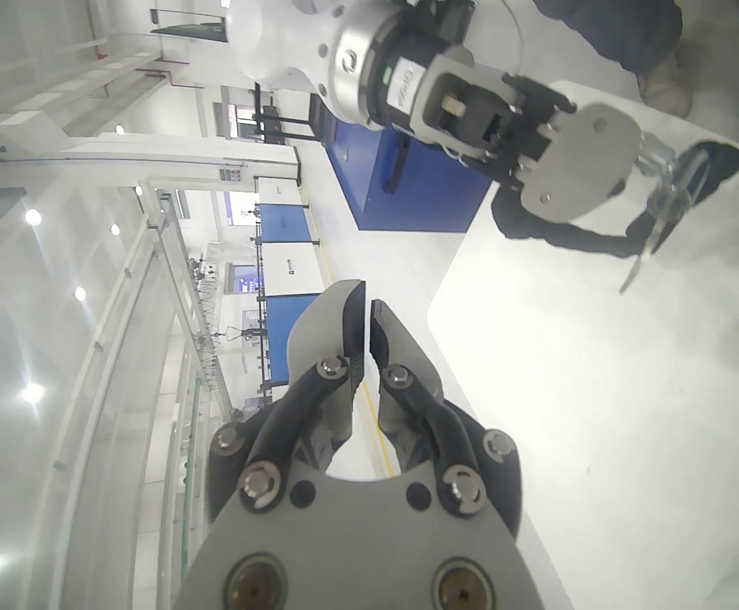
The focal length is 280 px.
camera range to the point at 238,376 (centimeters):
548.9
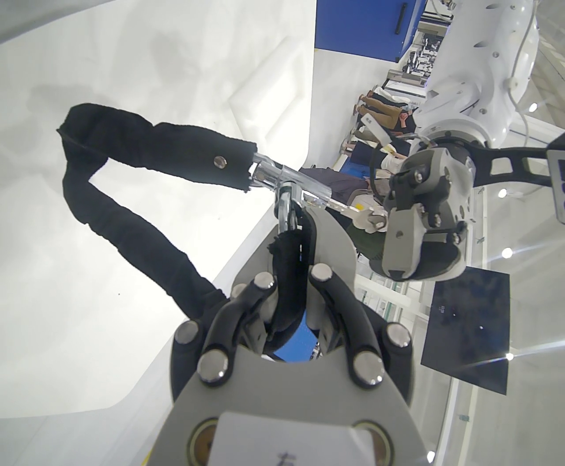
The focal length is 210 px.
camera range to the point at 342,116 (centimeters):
351.2
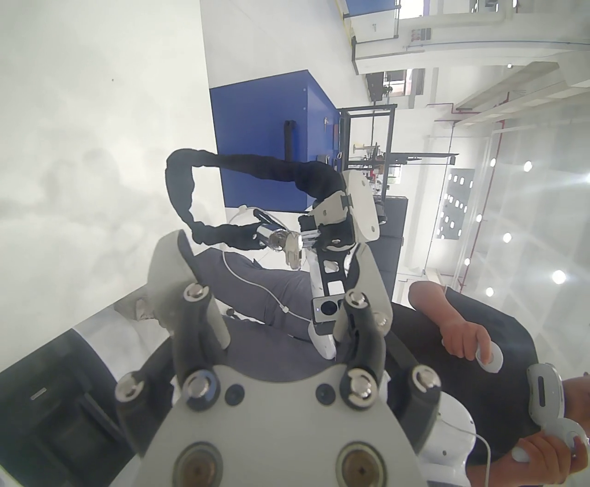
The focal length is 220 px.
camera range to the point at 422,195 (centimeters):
590.9
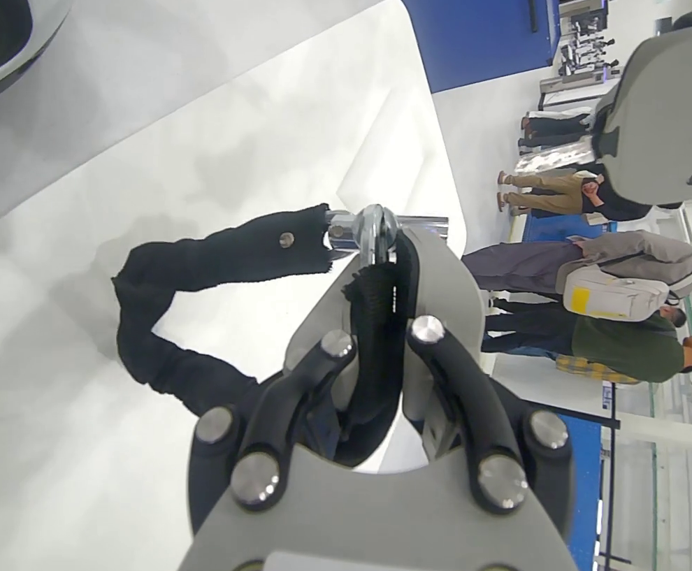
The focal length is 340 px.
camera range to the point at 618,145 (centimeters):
9.9
